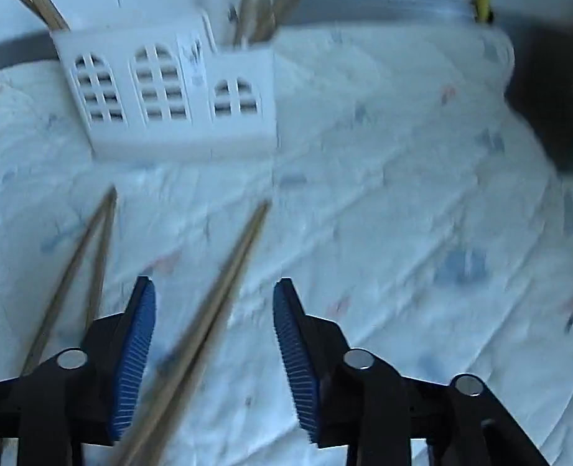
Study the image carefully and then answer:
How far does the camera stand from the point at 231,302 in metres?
0.240

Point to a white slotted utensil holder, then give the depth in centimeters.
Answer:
(172, 93), 29.5 centimeters

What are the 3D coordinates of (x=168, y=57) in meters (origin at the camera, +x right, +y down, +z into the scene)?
(-0.090, -0.139, 0.270)

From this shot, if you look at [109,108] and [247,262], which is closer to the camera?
[247,262]

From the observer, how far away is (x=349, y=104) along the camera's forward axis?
41.4 cm

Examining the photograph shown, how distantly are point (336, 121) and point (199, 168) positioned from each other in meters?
0.154

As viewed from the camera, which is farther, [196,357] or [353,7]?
[353,7]

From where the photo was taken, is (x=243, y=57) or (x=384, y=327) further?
(x=243, y=57)

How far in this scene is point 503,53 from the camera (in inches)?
14.93

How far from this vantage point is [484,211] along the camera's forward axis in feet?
0.949

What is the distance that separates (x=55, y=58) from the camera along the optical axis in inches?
15.74

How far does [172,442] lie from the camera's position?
0.179 metres

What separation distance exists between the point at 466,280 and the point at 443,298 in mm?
24

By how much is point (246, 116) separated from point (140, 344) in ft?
0.850

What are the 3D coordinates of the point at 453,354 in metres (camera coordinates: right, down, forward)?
(0.104, 0.075, 0.211)

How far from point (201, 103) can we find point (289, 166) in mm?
95

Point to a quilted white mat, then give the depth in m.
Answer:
[399,218], 0.291 m

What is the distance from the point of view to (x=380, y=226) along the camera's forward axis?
0.937 ft

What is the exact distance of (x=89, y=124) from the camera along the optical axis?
32.3cm
